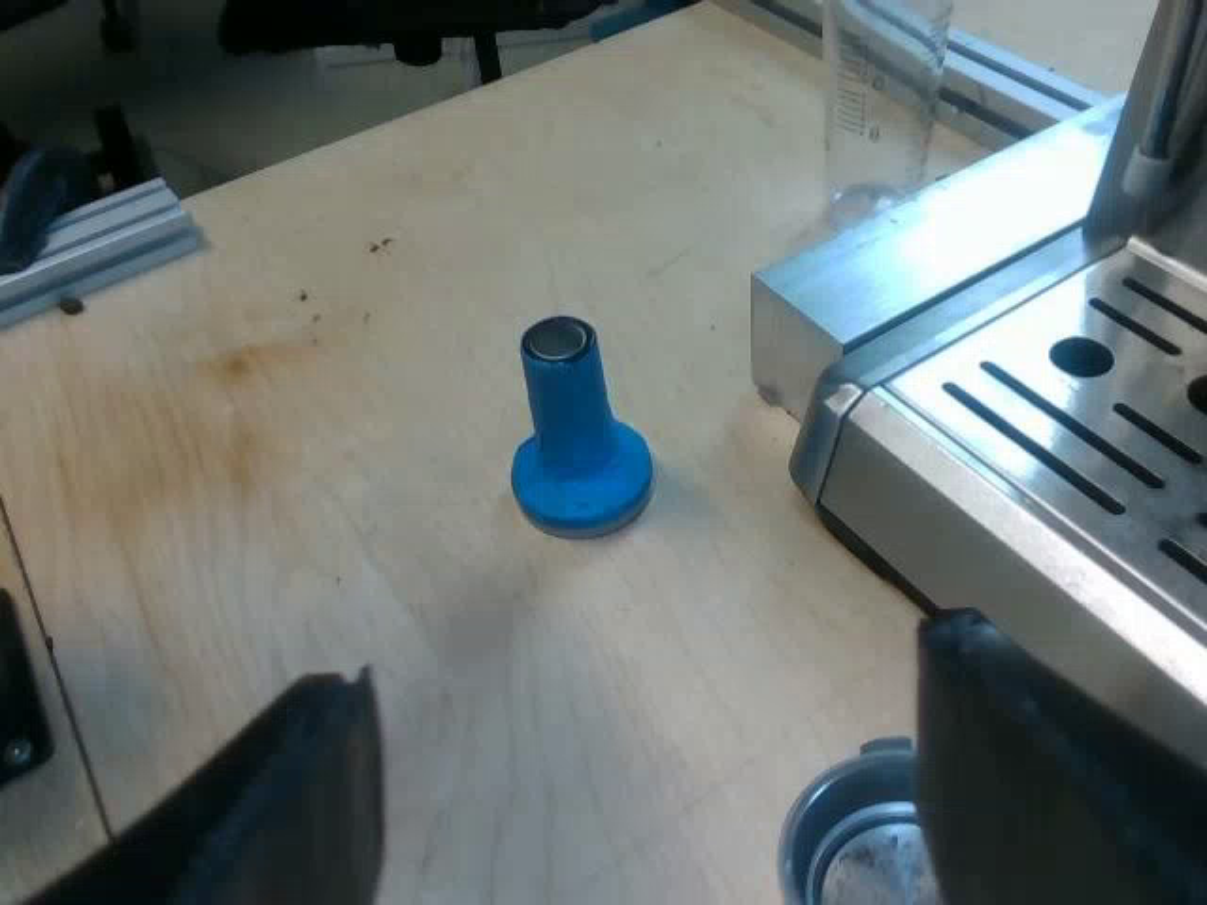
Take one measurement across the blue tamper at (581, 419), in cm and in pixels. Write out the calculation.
True size ≈ 7.5 cm
Endpoints: (581, 321), (581, 536)
Size in the image = 536 - 321 = 215 px
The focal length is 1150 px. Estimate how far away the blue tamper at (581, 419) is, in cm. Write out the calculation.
Distance = focal length * true size / size in the image = 1150 * 7.5 / 215 = 40.1 cm
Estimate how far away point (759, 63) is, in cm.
62.4
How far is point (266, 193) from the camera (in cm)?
57.7
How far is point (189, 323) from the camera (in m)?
0.509
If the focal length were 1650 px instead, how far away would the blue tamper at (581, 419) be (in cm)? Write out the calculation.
Distance = focal length * true size / size in the image = 1650 * 7.5 / 215 = 57.6 cm
